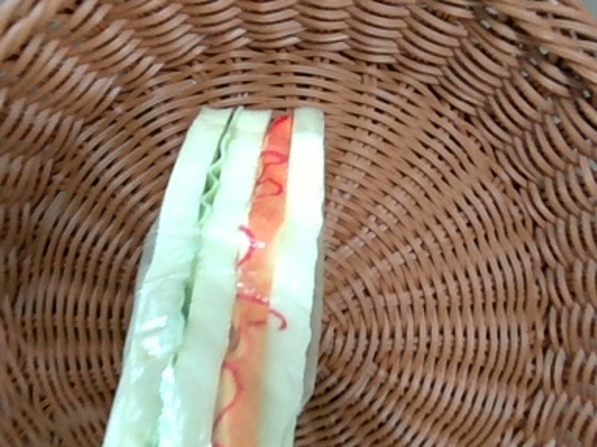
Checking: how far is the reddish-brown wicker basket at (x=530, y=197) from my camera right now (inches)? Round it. 10
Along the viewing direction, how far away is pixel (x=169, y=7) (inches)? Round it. 8
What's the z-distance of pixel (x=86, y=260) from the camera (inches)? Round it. 9
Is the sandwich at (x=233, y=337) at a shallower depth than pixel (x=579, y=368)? Yes.
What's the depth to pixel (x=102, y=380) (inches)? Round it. 10
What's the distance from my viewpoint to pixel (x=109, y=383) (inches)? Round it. 10
